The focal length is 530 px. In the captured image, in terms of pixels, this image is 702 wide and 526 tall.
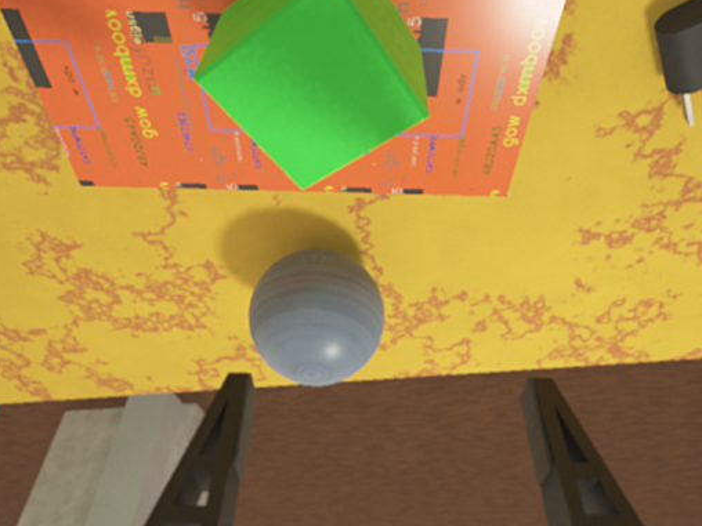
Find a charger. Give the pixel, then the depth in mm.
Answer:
[699, 47], 178 mm

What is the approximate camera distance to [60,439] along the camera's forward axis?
2.094m

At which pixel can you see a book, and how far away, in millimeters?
[166,2], 171 millimeters

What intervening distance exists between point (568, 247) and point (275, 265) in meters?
0.147

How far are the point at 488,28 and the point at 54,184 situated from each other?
0.657 ft

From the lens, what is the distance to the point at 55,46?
182 mm

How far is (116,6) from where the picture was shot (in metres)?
0.172

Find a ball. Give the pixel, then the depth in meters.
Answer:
(317, 316), 0.227 meters

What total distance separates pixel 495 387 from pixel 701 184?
1.840 m

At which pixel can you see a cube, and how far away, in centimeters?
(317, 62), 13.6 centimeters

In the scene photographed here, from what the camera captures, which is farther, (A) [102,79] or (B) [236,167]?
(B) [236,167]

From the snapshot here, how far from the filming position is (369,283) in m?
0.246

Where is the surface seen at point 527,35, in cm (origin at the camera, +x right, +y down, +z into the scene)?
(5.8, -7.5, 17.6)

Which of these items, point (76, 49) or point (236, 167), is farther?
point (236, 167)

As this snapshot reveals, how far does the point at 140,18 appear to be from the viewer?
0.573ft

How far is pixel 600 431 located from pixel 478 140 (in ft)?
7.726

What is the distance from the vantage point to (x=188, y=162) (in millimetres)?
216

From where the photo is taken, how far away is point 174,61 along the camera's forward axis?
0.607 feet

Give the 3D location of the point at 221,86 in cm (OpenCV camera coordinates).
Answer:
(-3.4, -4.7, 14.1)

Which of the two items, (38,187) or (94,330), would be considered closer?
(38,187)

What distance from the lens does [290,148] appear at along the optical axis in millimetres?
155
